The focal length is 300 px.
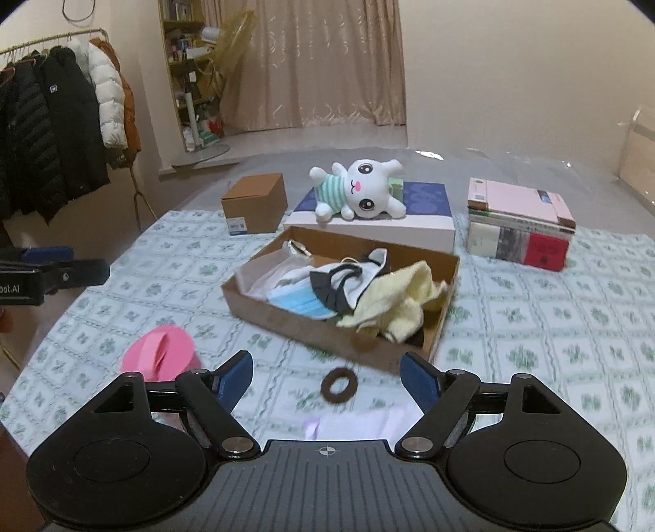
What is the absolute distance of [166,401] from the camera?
3.24 inches

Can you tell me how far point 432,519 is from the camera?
0.118ft

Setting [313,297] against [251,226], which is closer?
[313,297]

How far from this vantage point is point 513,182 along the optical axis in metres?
0.84

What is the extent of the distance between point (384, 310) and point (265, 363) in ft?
0.59

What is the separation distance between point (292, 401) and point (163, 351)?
170mm

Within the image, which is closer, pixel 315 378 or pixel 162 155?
pixel 315 378

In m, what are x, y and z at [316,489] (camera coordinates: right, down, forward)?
(-0.002, 0.036, 0.045)

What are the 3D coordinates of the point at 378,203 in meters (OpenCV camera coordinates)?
(0.102, -0.152, 0.567)

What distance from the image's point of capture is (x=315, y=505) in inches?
1.62

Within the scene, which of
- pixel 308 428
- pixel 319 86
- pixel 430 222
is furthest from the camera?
pixel 319 86

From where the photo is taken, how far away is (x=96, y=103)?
764 mm

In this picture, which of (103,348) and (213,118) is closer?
(103,348)

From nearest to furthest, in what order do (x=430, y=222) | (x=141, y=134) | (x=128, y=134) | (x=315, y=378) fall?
(x=315, y=378)
(x=430, y=222)
(x=128, y=134)
(x=141, y=134)

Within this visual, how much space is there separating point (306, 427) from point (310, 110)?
2095mm

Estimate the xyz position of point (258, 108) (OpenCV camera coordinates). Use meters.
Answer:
(-0.490, -1.266, 1.936)

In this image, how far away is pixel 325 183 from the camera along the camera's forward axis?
1.932ft

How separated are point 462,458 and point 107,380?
0.54 meters

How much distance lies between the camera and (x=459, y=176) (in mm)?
894

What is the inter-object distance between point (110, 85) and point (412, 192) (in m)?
1.19

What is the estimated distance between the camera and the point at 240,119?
6.587 ft

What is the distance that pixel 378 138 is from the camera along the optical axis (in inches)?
58.16

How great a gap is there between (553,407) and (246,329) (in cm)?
45.4
